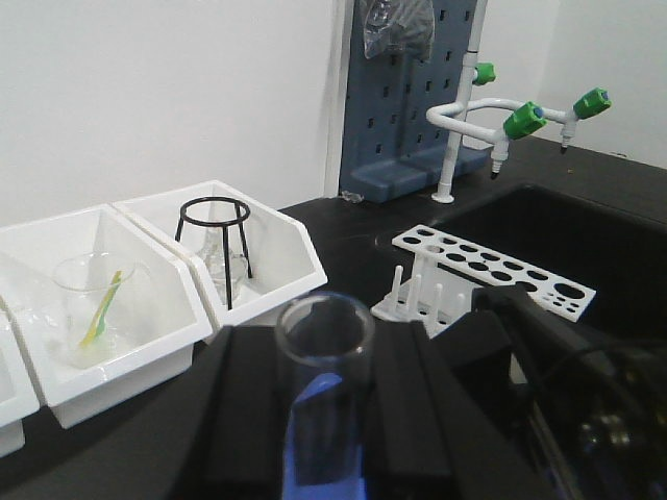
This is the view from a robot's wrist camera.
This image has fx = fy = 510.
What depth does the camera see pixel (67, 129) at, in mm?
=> 632 mm.
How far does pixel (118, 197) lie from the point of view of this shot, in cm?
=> 71.2 cm.
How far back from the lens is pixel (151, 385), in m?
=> 0.519 m.
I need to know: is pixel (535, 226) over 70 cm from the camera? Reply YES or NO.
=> YES.
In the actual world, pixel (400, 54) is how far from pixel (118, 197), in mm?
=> 582 mm.
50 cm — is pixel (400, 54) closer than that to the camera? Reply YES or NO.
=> NO.
